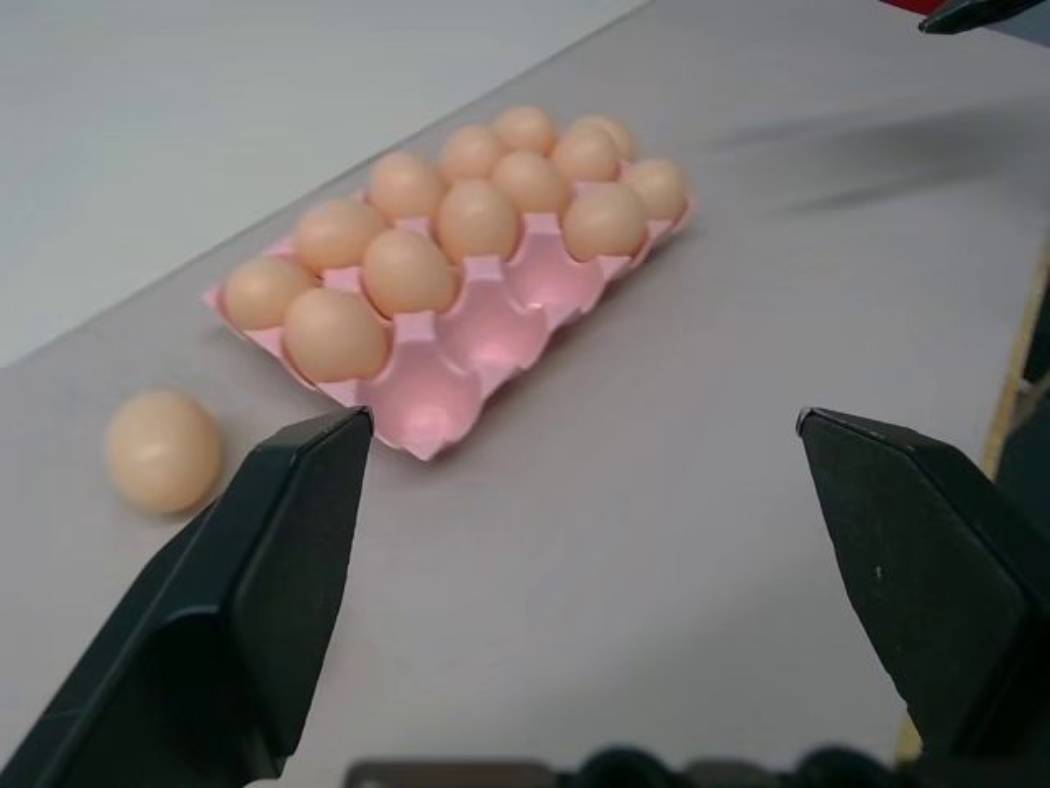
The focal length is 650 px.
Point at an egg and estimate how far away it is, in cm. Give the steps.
Position in the image: (161, 435)
Edge pixels: (163, 389), (163, 513)
Span in pixels = 513 - 389 = 124 px
True span: about 4.4 cm
Depth = focal length * true span / span in pixels = 650 * 4.4 / 124 = 23.1 cm
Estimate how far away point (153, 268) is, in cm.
31.9
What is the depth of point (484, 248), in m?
0.297
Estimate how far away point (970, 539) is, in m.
0.065
